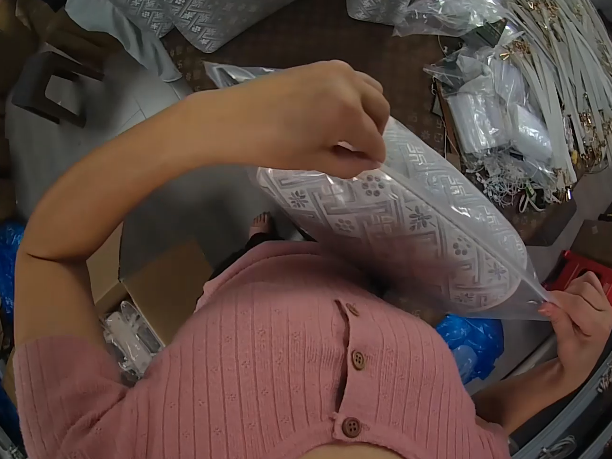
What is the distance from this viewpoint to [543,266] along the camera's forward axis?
1.33 metres

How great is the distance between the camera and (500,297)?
22.3 centimetres

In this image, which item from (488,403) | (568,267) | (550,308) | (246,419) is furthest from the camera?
(568,267)

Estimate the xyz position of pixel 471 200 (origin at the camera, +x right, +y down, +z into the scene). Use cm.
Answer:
(14.5, -2.7, 22.5)

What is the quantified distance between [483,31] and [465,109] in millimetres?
201

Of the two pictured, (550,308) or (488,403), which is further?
(488,403)

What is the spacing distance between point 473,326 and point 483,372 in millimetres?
396

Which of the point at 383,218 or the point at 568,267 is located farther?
the point at 568,267

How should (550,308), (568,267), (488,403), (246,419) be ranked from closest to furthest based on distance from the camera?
(246,419) < (550,308) < (488,403) < (568,267)

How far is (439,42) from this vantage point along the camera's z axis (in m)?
0.51

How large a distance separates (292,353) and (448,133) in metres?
0.55

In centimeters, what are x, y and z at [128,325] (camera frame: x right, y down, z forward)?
(-72.6, 37.0, 96.3)

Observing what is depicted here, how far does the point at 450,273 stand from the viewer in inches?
9.14

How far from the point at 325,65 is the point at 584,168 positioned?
886mm

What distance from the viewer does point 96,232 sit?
0.19 meters

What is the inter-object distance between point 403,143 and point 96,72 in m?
1.85

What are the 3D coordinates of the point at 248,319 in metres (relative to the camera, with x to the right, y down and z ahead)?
(-0.036, 0.055, 0.170)

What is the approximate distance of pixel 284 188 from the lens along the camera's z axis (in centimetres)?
24.3

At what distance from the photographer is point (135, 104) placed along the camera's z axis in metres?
1.21

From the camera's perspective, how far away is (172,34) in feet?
1.68

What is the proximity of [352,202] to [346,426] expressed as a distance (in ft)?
0.54

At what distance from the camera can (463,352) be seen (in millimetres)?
1169
